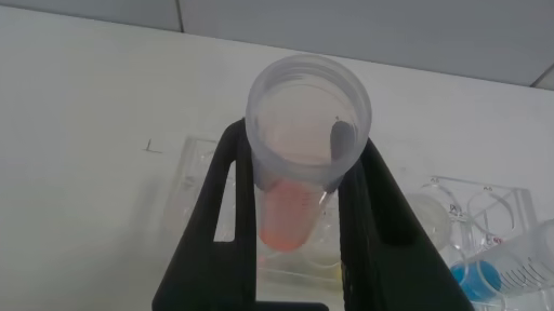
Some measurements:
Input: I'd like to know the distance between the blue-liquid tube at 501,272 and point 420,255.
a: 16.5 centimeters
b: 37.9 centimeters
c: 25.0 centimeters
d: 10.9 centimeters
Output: a
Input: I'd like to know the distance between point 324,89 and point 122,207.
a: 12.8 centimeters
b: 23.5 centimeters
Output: b
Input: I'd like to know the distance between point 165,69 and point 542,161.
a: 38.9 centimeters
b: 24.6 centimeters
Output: a
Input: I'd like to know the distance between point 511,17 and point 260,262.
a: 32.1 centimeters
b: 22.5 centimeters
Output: a
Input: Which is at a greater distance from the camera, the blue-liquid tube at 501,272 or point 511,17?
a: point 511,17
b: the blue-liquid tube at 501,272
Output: a
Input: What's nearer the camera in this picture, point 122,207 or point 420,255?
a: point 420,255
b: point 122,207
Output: a
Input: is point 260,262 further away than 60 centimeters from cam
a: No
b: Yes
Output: a
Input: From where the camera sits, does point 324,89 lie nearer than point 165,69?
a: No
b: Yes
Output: b
